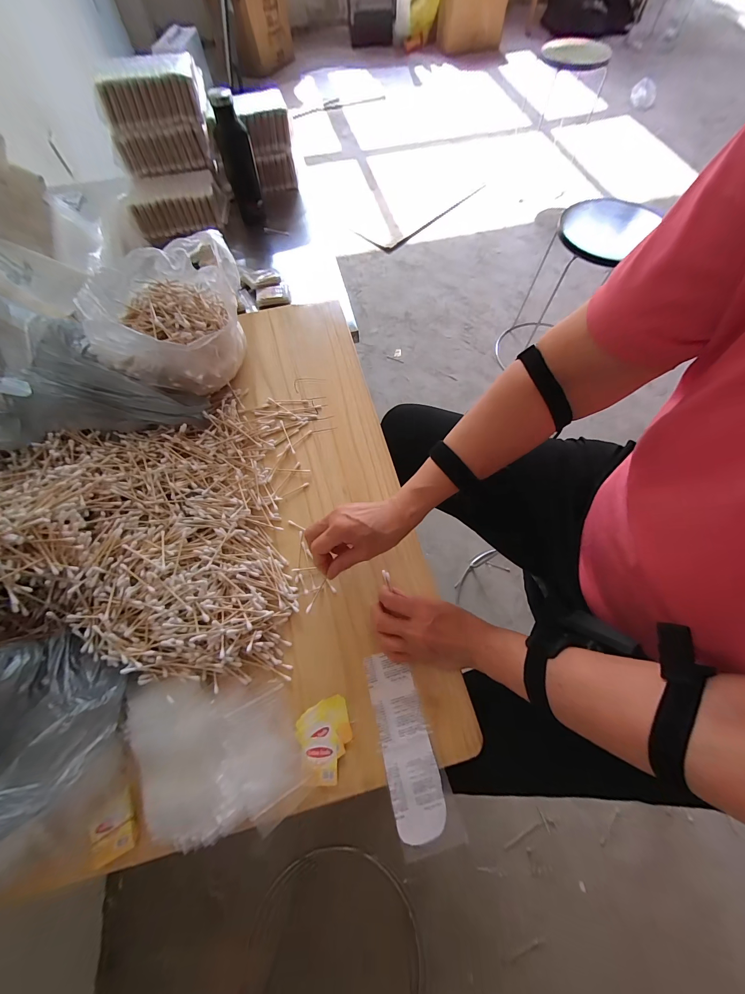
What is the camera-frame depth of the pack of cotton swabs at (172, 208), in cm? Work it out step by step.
Edge pixels: (132, 217), (225, 193)
Actual size across the view ≈ 24.2 cm
Size in pixels = sqrt((225 - 132)^2 + (217 - 193)^2) = 96 px
Focal length ≈ 320 px
Depth = focal length * actual size / size in pixels = 320 * 24.2 / 96 = 80.7 cm
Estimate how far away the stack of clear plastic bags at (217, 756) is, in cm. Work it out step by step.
Edge pixels: (136, 765), (305, 765)
Actual size across the view ≈ 18.1 cm
Size in pixels = 305 - 136 = 169 px
Depth = focal length * actual size / size in pixels = 320 * 18.1 / 169 = 34.3 cm
